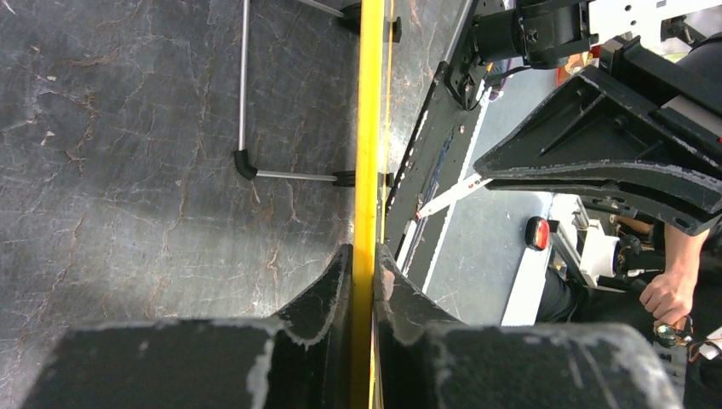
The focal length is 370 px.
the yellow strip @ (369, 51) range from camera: 10.1 centimetres
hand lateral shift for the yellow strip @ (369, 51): right: 0.3 centimetres
